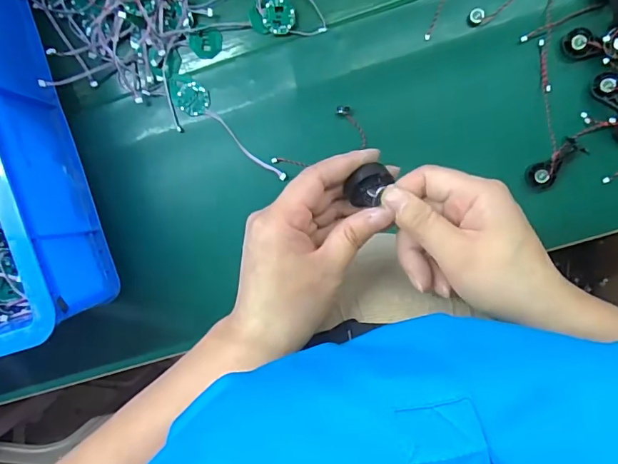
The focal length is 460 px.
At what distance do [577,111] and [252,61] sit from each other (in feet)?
1.16

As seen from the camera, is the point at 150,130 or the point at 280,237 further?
the point at 150,130

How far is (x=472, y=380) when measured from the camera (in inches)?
6.23

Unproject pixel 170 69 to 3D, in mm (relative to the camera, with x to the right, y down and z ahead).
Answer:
(-155, -183, 513)

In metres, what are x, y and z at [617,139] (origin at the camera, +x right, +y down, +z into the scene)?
(0.324, -0.097, 0.479)

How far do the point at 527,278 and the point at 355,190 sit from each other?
104 millimetres

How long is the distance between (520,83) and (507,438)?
44.1 centimetres

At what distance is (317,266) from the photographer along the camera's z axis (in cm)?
25.0

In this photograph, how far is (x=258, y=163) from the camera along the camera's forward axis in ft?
1.66

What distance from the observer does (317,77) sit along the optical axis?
0.50 metres

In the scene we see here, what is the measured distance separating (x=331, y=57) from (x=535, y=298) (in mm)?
355

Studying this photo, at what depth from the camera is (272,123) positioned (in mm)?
504

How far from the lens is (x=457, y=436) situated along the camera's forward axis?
143mm

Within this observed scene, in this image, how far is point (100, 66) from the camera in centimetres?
51.3

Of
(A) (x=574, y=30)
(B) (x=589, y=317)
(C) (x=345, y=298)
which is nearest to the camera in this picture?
(B) (x=589, y=317)

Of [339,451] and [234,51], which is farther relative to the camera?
[234,51]

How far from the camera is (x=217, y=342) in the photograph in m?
0.26

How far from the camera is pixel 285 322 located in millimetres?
239

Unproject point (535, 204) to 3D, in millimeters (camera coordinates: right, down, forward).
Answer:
(245, -30, 493)

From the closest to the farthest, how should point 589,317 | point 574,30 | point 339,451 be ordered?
point 339,451 < point 589,317 < point 574,30

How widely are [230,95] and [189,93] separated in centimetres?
4.4

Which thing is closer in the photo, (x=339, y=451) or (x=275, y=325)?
(x=339, y=451)
